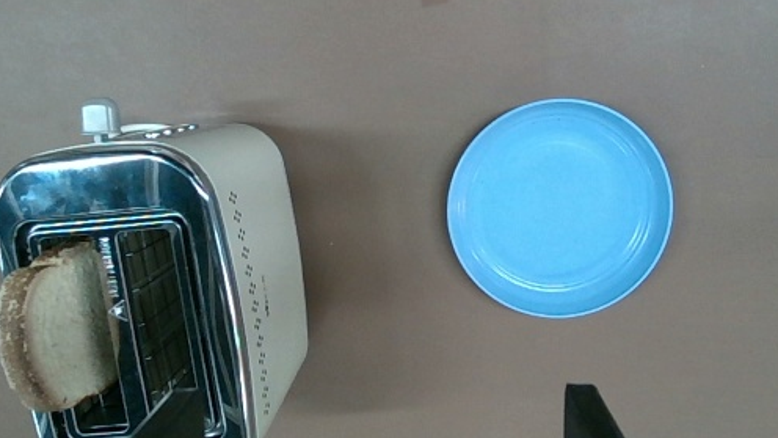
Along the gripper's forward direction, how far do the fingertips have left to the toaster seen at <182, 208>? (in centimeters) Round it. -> 22 centimeters
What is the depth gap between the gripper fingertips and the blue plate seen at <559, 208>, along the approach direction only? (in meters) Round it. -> 0.39 meters
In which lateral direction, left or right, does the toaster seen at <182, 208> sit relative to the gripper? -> left
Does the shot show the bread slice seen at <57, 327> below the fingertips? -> nope
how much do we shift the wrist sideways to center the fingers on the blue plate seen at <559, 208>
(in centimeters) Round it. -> right: 13 centimeters
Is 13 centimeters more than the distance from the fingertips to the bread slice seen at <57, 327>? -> nope
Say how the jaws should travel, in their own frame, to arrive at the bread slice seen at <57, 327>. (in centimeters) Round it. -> left: 22 centimeters, down: 5 centimeters and forward: 21 centimeters
